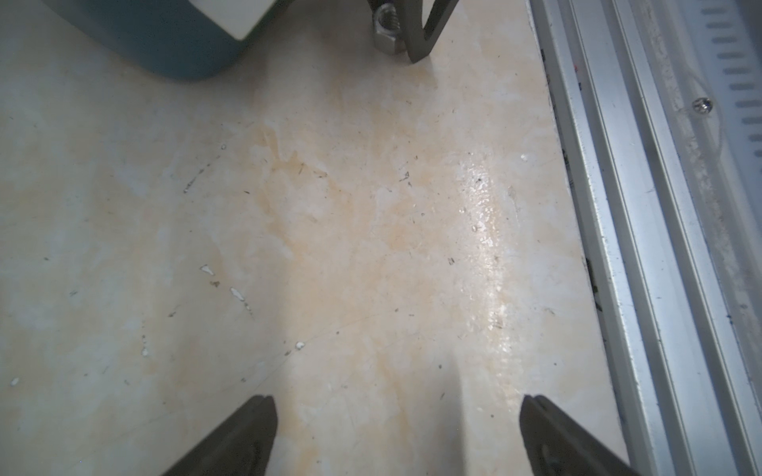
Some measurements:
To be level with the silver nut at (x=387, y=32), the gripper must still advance 14 cm.
